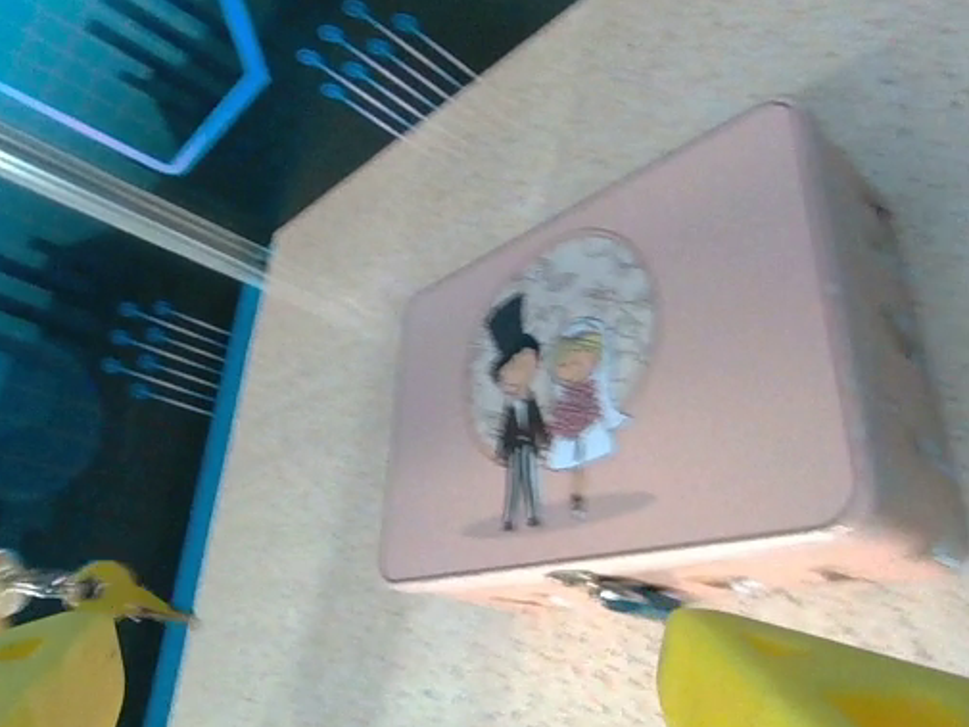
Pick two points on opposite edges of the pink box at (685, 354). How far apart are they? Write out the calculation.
Actual size ≈ 24.8 cm
Endpoints: (400, 382), (915, 333)
Size in the image = √((915 − 400)² + (382 − 333)²) = 517 px
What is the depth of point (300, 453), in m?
0.699
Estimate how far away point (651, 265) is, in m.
0.320
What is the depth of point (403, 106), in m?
0.714
